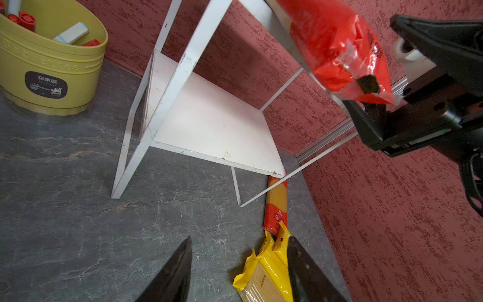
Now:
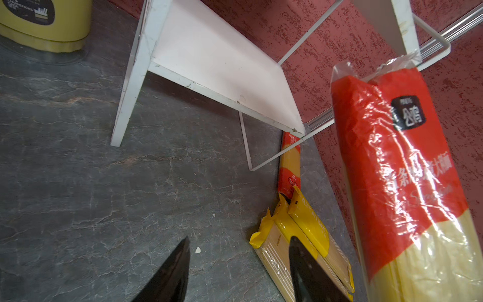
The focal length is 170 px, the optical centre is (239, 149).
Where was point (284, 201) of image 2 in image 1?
[270, 239]
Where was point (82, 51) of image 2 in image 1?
[86, 110]
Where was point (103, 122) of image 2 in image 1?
[98, 173]
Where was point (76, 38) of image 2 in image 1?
[83, 103]
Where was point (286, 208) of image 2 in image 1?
[272, 246]
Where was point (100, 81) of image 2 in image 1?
[99, 135]
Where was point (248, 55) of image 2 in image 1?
[230, 109]
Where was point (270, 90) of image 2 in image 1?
[249, 139]
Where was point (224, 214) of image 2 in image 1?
[208, 255]
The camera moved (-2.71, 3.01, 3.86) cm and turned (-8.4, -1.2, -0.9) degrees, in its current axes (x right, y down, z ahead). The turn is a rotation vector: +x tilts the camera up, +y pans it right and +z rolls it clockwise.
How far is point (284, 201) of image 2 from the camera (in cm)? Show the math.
Same point in image 1: (270, 239)
Lens distortion: small, but non-square pixels can throw off triangulation
Depth by eye ≈ 43.1 cm
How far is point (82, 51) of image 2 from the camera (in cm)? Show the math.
Same point in image 1: (86, 110)
Lens distortion: small, but non-square pixels can throw off triangulation
Depth by eye ≈ 28.9 cm
